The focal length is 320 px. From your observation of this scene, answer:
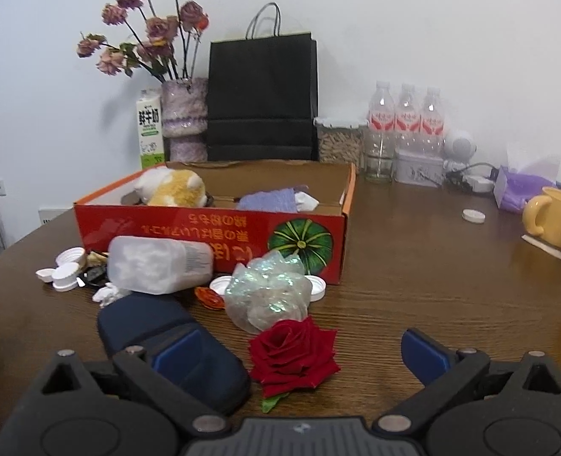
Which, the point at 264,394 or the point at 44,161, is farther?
the point at 44,161

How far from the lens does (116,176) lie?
3.210 ft

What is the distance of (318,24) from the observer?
67.2 cm

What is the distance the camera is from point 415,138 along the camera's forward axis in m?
0.670

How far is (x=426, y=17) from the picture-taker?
1.950 ft

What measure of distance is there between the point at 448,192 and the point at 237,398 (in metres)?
0.587

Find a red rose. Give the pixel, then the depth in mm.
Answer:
[292,353], 175 mm

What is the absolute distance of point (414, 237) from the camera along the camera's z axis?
1.275 ft

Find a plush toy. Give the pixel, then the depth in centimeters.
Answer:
[175, 190], 39.1 centimeters

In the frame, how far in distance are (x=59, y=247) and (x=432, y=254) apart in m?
0.524

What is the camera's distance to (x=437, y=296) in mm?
268

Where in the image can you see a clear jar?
[158,264]

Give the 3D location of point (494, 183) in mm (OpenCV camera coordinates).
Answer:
(499, -118, 616)

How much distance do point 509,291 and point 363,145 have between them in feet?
1.557

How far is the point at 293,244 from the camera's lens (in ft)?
0.928

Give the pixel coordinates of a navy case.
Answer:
(171,340)

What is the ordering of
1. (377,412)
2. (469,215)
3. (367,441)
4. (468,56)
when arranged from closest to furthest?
(367,441)
(377,412)
(469,215)
(468,56)

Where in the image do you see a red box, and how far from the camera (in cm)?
(214, 234), 29.8 cm

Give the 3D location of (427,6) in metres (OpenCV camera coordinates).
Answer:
(0.346, -0.567, 0.580)

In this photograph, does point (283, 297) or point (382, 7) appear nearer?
point (283, 297)

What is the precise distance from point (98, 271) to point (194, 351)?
0.831 ft

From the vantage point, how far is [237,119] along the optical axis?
706mm
